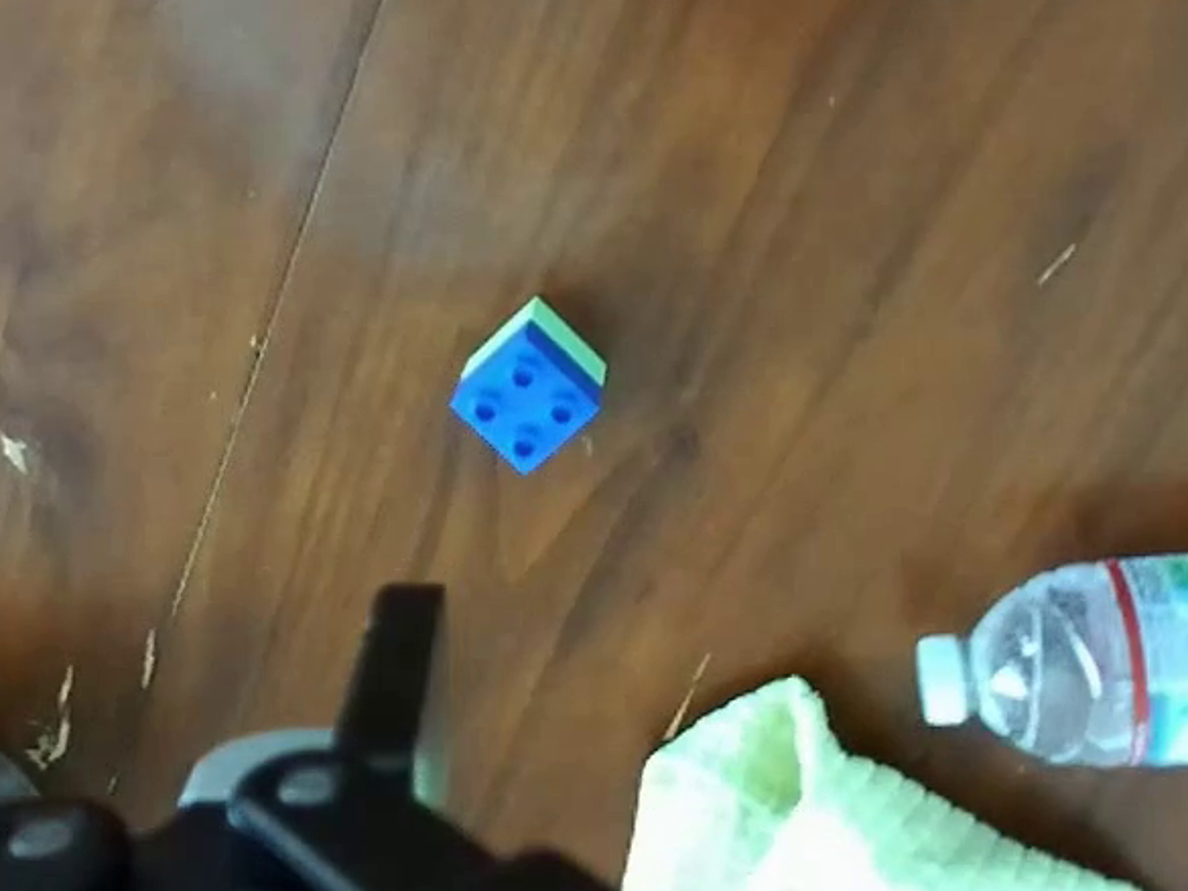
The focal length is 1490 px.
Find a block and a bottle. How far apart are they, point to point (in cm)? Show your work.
Block: at (531, 396), depth ≈ 44.5 cm
Bottle: at (1180, 652), depth ≈ 43.9 cm
Offset across the image ≈ 20.6 cm
Depth offset = 44.5 − 43.9 = 0.6 cm
Distance = √(offset across the image² + depth offset²) = √(20.6² + 0.6²) = 20.6 cm
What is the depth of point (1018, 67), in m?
0.433
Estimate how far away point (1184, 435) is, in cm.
47.3
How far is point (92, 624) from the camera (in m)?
0.541
